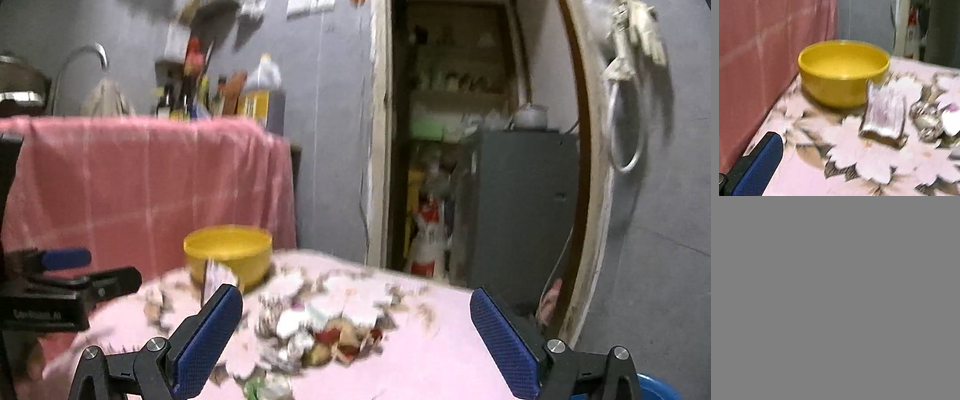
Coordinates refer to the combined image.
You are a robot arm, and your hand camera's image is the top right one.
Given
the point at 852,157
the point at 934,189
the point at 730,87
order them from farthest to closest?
the point at 852,157, the point at 730,87, the point at 934,189

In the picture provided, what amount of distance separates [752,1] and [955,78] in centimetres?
33.4

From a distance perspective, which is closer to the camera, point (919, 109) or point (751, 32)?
point (751, 32)

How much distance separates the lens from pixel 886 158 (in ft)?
0.732

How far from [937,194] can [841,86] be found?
0.168m

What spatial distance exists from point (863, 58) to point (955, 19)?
2.988 ft

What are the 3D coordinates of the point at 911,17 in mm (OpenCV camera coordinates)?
(549, -618, 1473)

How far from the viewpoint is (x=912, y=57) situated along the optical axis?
1.607 metres

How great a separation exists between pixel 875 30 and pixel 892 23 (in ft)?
0.213

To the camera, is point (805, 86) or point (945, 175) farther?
point (805, 86)

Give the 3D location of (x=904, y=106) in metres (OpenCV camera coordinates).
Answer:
(0.077, 0.011, 0.242)

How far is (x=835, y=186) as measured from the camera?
18.9 centimetres

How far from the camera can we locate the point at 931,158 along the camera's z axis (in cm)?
22.1

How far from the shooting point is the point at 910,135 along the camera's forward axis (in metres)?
0.261

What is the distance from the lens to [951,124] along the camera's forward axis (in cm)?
24.2

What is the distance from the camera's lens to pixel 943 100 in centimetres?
29.7

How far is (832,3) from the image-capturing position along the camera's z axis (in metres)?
0.514
